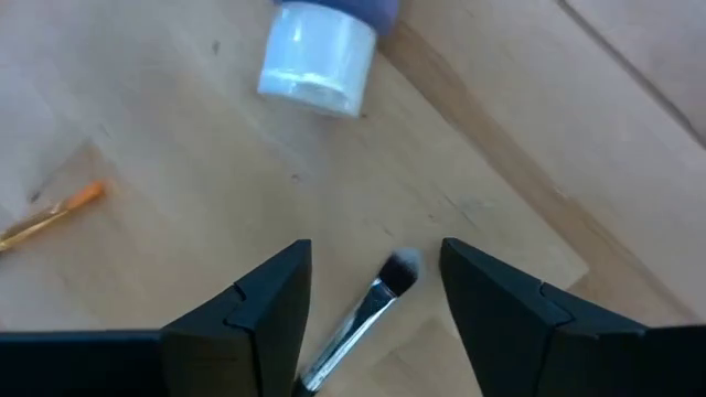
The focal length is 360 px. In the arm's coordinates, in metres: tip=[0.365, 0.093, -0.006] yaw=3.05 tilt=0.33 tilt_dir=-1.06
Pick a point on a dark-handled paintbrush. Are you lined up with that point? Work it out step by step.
Dark-handled paintbrush: at (370, 303)
Going straight down, the gripper lands at: (386, 253)
Offset right in the image: about -0.005 m
Offset up in the image: about -0.016 m
Image right, in the arm's axes = (cos(yaw), sin(yaw)) = (cos(3.05), sin(3.05)) = (-0.996, 0.091)
Image up, in the arm's axes = (-sin(yaw), cos(yaw)) = (-0.091, -0.996)
Move = offset right * image right + offset up * image up = -0.005 * (-0.996, 0.091) + (-0.016) * (-0.091, -0.996) = (0.006, 0.015) m
Target = tip + move = (0.365, 0.093) + (0.006, 0.015) = (0.371, 0.108) m
Length of the move = sqrt(0.006^2 + 0.015^2) = 0.016 m
Lined up (within 0.02 m)? 0.016 < 0.02, so yes
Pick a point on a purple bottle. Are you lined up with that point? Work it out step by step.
Purple bottle: at (320, 55)
Going straight down, the gripper lands at: (386, 253)
Offset right in the image: about -0.013 m
Offset up in the image: about 0.052 m
Image right, in the arm's axes = (cos(yaw), sin(yaw)) = (cos(3.05), sin(3.05)) = (-0.996, 0.091)
Image up, in the arm's axes = (-sin(yaw), cos(yaw)) = (-0.091, -0.996)
Move = offset right * image right + offset up * image up = -0.013 * (-0.996, 0.091) + 0.052 * (-0.091, -0.996) = (0.008, -0.053) m
Target = tip + move = (0.365, 0.093) + (0.008, -0.053) = (0.373, 0.040) m
Length of the move = sqrt(0.008^2 + (-0.053)^2) = 0.054 m
Lined up (within 0.02 m)? 0.054 >= 0.02, so no
